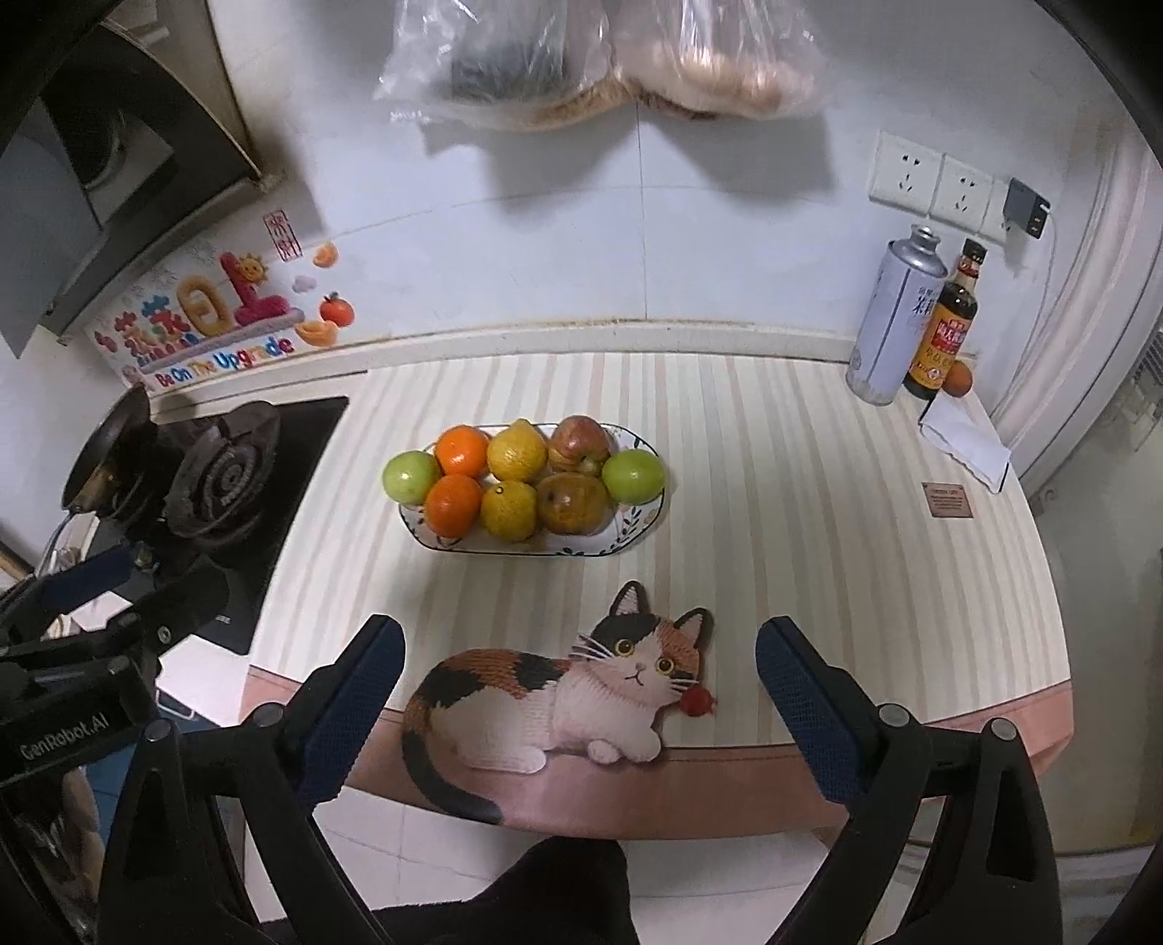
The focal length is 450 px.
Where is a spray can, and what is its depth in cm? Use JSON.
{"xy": [890, 320], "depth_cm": 40.7}
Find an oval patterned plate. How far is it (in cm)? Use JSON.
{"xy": [640, 520], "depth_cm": 42.9}
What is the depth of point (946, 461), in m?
0.445
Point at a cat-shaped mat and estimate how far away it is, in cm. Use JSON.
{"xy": [568, 690], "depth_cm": 36.9}
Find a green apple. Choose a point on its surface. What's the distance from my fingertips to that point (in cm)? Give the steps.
Where the fingertips would meet: at (581, 618), depth ≈ 12.9 cm
Green apple: at (634, 475), depth ≈ 41.2 cm
Ahead = object depth − fingertip depth = 41.2 − 12.9 = 28.3 cm
Right of the fingertips ≈ 5.1 cm
Down from the fingertips ≈ -5.3 cm
Total distance = √(ahead² + right² + down²) = √(28.3² + 5.1² + (-5.3)²) = 29.2 cm
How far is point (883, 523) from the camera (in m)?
0.415
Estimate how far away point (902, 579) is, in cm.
37.6
